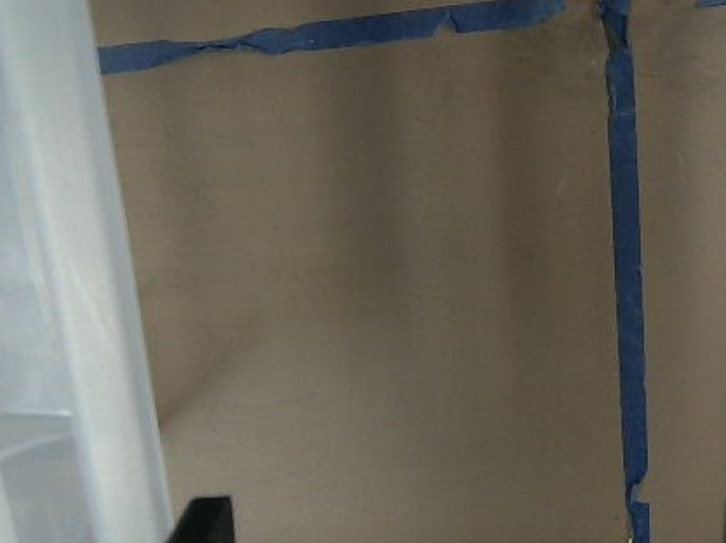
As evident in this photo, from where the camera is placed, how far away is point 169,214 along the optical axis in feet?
1.079

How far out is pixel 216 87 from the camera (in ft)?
1.008

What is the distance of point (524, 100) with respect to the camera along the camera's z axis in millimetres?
289

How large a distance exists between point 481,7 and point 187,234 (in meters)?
0.147

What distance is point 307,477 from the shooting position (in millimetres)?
362

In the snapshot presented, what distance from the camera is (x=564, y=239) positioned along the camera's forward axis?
12.01 inches

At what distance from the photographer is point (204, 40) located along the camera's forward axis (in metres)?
0.302

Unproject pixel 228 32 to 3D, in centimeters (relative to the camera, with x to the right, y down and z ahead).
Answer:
(-5.0, -8.9, 29.9)

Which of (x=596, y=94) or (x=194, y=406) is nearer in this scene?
(x=596, y=94)

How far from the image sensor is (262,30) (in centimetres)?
29.7

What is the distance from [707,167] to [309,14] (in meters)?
0.157

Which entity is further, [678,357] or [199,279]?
[199,279]

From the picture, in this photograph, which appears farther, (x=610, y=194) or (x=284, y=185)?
(x=284, y=185)

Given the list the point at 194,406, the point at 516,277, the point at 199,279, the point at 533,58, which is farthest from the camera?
the point at 194,406

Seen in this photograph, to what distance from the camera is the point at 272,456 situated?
1.185ft

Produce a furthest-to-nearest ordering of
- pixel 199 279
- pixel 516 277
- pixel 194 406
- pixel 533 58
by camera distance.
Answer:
pixel 194 406 → pixel 199 279 → pixel 516 277 → pixel 533 58

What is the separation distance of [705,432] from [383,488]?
138 mm

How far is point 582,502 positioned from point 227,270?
0.586ft

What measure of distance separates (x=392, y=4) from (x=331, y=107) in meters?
0.044

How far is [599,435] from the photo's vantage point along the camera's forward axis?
1.090 ft

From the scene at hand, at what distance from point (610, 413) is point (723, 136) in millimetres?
120

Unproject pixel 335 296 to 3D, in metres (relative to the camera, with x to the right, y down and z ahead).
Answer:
(-0.011, 0.010, 0.329)

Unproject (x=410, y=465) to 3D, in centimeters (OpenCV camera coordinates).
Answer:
(2.0, 8.3, 35.2)
